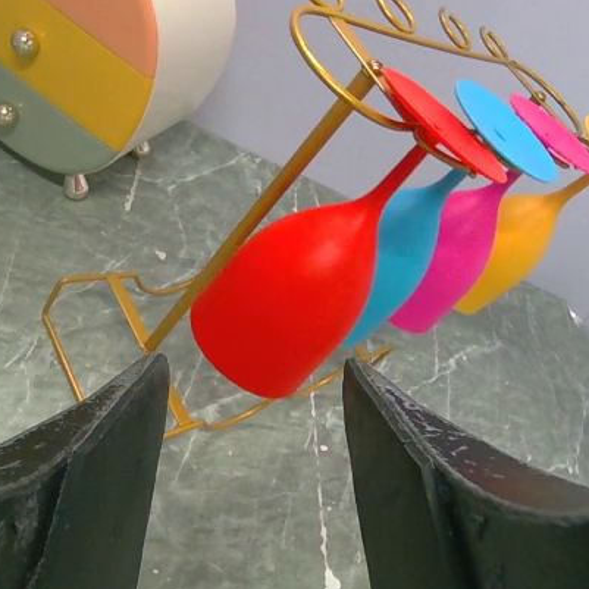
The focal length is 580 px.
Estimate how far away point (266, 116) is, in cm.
80.1
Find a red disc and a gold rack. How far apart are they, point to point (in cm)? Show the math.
Red disc: pixel (439, 127), depth ≈ 24.6 cm
Gold rack: pixel (400, 27), depth ≈ 34.0 cm
Offset across the image ≈ 8.8 cm
Depth offset = 34.0 − 24.6 = 9.4 cm
Total distance = √(offset across the image² + depth offset²) = √(8.8² + 9.4²) = 12.9 cm
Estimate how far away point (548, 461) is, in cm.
73.1
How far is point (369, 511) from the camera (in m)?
0.116
